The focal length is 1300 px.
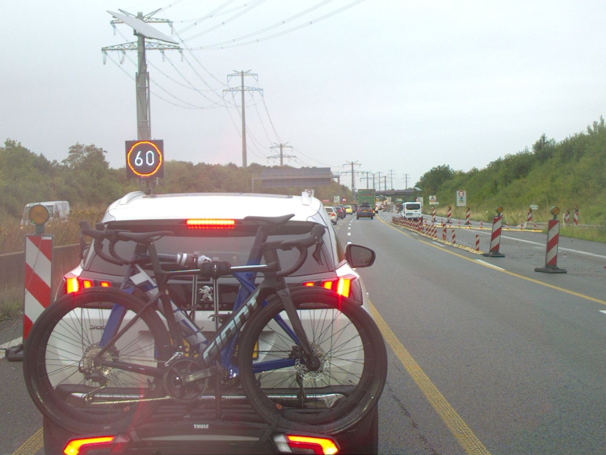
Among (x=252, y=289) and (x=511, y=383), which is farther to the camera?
(x=511, y=383)

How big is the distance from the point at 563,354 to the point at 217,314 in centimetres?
750

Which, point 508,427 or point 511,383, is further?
point 511,383

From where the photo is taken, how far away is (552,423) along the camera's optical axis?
9.18m

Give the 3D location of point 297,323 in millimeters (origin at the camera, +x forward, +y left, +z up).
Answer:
(5943, 27, -437)

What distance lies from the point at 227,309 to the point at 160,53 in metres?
33.4

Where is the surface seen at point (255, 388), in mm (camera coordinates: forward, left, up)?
(5867, 214, -724)

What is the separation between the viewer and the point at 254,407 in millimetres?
5824

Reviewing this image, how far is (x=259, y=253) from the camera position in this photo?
6.05 m

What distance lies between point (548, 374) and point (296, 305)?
20.9 feet

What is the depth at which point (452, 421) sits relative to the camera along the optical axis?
9.25 meters

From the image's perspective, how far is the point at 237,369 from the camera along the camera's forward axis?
19.4 ft

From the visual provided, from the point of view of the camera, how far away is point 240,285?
5961 mm

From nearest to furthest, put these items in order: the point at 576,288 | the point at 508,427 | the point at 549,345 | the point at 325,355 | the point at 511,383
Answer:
the point at 325,355 → the point at 508,427 → the point at 511,383 → the point at 549,345 → the point at 576,288

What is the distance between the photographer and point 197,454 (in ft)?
18.8

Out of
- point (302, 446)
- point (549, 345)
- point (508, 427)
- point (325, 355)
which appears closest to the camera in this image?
point (302, 446)

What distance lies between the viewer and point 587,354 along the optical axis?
13.3 meters

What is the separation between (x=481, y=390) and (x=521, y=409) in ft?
3.03

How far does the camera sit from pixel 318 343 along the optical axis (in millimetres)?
6127

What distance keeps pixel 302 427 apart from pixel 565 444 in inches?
118

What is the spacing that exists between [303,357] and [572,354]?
23.6 ft

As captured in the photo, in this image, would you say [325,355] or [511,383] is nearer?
[325,355]

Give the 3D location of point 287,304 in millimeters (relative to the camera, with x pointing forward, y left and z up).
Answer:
(5961, 71, -352)
